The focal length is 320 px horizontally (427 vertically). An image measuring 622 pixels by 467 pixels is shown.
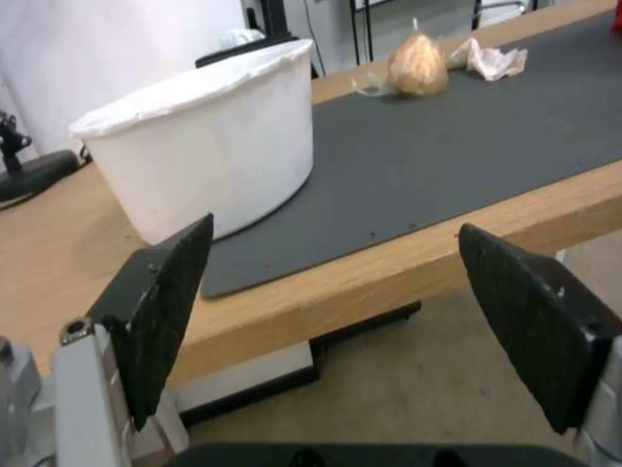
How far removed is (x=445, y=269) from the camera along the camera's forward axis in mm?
208

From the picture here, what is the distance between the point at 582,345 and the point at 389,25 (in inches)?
129.33

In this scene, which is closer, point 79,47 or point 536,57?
point 536,57

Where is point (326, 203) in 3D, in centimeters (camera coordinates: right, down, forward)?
(1.4, -2.0, 28.1)

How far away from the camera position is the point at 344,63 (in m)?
2.985

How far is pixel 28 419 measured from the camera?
0.071m

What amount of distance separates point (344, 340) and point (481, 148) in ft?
3.303

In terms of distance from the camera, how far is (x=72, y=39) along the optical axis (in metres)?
0.704

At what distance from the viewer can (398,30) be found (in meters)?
2.968

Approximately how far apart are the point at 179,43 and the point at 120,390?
2.615ft

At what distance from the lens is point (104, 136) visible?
8.94 inches

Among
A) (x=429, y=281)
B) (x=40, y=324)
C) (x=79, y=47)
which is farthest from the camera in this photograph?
(x=79, y=47)

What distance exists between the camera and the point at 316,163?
0.353m

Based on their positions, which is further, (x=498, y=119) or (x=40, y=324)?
(x=498, y=119)

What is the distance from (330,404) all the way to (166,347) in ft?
3.421

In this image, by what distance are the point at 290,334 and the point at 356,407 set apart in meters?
0.903

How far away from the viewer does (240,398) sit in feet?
3.666

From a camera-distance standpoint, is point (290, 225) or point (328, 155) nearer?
point (290, 225)

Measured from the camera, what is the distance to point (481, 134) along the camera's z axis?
0.317 meters

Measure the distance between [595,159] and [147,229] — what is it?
35.9 cm

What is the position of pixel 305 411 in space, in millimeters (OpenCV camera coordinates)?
(-18, 440, 1055)

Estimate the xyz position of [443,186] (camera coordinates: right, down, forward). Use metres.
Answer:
(0.107, -0.028, 0.259)

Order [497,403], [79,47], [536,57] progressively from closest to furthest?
[536,57], [79,47], [497,403]
